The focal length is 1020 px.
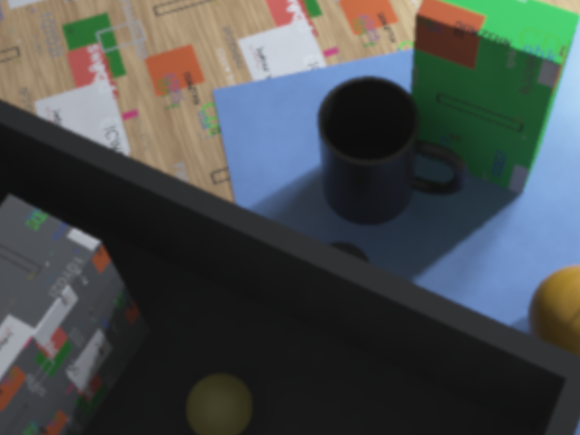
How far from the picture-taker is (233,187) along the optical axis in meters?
0.731

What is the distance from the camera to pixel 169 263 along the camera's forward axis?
0.707 metres

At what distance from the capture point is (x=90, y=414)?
0.660 meters

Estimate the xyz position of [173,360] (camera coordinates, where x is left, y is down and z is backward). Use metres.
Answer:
(0.073, 0.091, -0.678)

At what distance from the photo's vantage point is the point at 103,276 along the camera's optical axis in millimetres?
582

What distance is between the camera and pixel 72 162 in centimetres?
62.3

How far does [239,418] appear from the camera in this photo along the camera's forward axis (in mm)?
627

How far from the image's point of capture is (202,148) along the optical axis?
747 millimetres

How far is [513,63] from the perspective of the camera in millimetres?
581

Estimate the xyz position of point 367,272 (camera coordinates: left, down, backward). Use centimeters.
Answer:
(-4.4, 3.0, -56.8)
